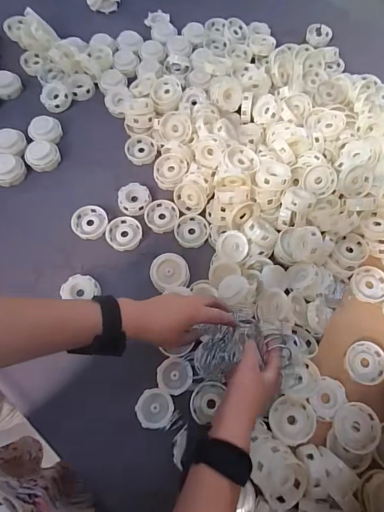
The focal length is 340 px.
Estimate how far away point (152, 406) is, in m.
0.509
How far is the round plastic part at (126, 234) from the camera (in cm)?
62.4
